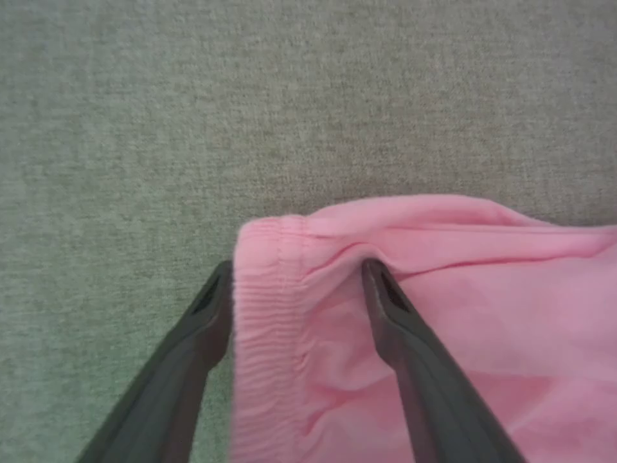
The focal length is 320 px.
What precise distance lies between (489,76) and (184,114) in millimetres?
115

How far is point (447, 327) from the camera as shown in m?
0.105

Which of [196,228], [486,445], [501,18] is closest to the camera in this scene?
[486,445]

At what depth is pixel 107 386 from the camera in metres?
0.096

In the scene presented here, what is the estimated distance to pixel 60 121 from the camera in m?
0.098

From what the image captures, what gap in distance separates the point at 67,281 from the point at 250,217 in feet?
0.189

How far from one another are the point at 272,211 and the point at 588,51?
0.510 ft

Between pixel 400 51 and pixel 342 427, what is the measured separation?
0.132 meters

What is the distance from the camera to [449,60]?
119mm

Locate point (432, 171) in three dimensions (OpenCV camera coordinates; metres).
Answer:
(0.045, -0.022, 0.113)

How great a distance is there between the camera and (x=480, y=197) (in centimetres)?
11.5

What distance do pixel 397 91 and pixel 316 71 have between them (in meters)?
0.030

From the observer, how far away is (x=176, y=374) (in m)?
0.065

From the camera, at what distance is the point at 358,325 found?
0.335 ft

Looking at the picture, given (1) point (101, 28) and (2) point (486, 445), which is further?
(1) point (101, 28)

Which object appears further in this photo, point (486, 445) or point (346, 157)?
point (346, 157)

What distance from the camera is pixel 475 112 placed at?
118mm

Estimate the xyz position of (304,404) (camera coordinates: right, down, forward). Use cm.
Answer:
(-0.1, 5.3, 9.8)

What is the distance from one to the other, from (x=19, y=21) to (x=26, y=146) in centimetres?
4.4

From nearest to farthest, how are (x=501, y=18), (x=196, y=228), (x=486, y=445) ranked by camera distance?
(x=486, y=445) < (x=196, y=228) < (x=501, y=18)

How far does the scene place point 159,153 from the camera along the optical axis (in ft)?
0.332

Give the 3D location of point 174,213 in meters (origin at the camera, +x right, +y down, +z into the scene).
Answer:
(-0.042, -0.006, 0.100)
